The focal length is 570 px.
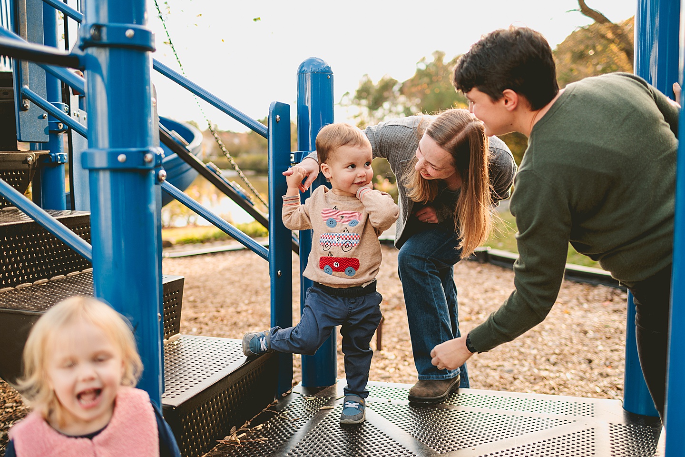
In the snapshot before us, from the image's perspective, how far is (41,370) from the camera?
3.84 ft

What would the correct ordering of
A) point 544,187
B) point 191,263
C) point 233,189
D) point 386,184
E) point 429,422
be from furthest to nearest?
point 386,184 → point 191,263 → point 233,189 → point 429,422 → point 544,187

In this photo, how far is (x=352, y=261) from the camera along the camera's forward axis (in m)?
2.14

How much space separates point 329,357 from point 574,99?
4.95ft

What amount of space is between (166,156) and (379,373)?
3.55m

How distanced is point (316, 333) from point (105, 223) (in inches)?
41.3

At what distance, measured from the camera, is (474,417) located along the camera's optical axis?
2.24 metres

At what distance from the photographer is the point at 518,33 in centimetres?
154

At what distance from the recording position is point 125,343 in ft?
4.06

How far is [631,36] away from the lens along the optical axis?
21.3ft

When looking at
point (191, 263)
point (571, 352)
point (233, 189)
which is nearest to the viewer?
point (233, 189)

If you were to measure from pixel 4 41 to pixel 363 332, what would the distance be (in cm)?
152

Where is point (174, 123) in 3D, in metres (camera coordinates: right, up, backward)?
(-1.90, 1.19, -6.50)

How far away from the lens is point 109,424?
4.06ft

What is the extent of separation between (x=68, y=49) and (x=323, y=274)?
2407 mm

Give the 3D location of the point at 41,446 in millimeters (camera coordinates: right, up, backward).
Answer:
(-618, -447, -1176)

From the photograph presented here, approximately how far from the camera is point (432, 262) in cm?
245

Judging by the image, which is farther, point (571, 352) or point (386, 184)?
point (386, 184)

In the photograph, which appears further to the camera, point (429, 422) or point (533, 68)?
point (429, 422)

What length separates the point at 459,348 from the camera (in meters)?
1.75

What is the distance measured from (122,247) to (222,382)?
91 centimetres

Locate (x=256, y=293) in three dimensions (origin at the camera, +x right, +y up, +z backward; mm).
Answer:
(-862, -648, -5723)

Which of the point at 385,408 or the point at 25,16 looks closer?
the point at 385,408
